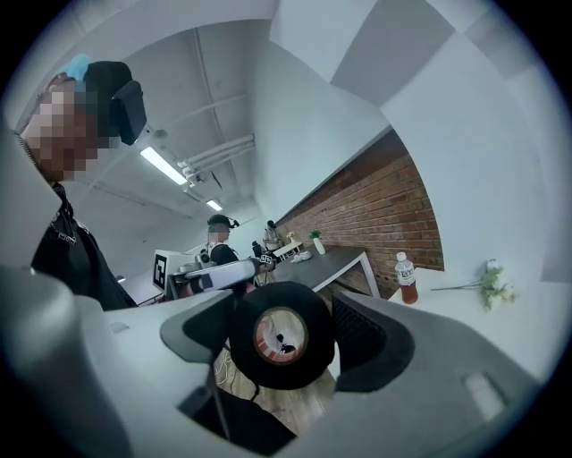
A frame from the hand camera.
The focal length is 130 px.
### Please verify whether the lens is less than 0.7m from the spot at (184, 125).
No.

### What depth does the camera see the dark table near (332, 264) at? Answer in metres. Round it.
~1.03m.

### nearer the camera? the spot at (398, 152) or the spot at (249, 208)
The spot at (398, 152).

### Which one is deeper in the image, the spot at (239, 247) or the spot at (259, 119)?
The spot at (239, 247).

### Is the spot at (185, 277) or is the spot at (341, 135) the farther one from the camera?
The spot at (341, 135).

